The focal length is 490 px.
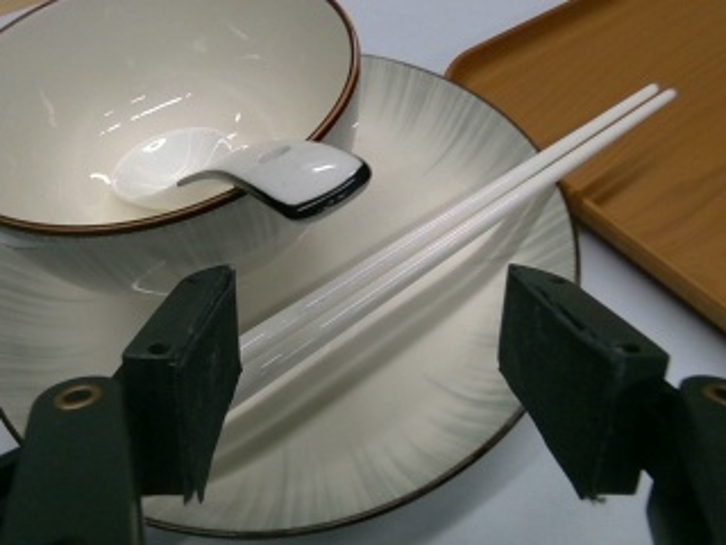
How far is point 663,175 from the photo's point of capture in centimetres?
19.6

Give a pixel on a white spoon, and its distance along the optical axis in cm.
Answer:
[282,175], 8.5 cm

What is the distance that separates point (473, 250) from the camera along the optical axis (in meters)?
0.17

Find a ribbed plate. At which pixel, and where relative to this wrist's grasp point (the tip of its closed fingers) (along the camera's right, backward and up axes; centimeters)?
(407, 418), offset (1.2, -2.3, -3.3)

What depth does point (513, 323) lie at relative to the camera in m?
0.10

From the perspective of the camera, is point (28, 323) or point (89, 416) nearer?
point (89, 416)

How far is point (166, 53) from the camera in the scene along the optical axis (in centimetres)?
16.5

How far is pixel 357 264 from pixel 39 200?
9.9cm

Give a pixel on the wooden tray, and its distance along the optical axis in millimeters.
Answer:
(702,171), 197 millimeters

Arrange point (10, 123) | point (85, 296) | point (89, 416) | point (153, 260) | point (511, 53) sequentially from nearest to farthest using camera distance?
point (89, 416) < point (153, 260) < point (10, 123) < point (85, 296) < point (511, 53)

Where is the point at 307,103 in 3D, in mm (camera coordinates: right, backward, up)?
(-18, -159, 55)

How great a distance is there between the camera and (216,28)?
0.539 feet

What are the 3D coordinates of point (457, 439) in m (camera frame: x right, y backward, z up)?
(0.022, -0.121, -0.040)

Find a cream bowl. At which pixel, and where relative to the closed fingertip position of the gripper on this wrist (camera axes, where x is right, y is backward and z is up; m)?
[146, 112], offset (-0.076, -0.054, 0.064)

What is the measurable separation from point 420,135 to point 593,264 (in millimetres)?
78

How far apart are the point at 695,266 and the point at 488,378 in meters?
0.09

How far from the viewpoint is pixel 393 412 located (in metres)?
0.14

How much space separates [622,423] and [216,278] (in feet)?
0.23

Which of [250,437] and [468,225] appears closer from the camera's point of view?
[250,437]

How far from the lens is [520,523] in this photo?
131mm

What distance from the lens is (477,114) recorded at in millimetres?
181
